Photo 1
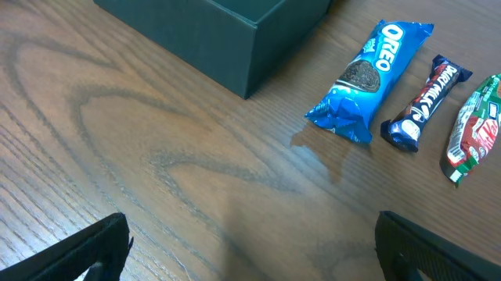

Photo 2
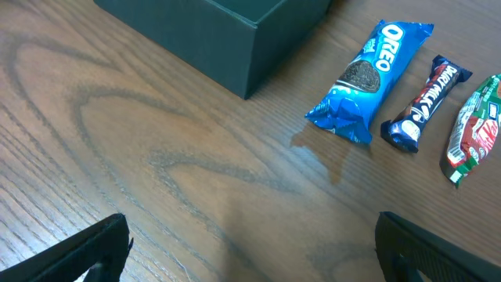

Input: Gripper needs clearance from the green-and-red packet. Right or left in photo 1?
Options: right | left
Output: left
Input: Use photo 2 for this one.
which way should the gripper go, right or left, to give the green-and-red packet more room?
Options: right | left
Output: left
